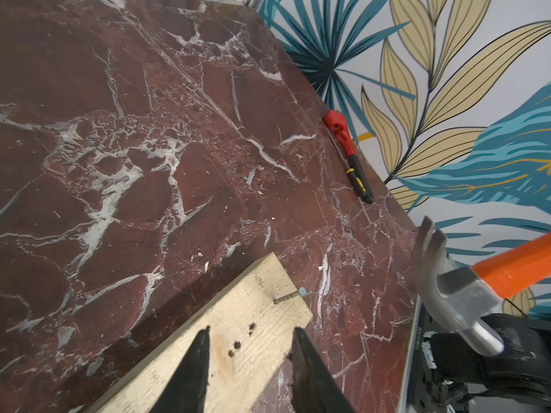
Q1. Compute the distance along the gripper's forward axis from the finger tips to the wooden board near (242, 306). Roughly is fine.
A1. around 0.09m

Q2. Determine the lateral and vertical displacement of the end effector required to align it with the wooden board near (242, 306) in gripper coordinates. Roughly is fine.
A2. left 0.01m, down 0.09m

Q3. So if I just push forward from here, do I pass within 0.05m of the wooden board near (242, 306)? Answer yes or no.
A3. no

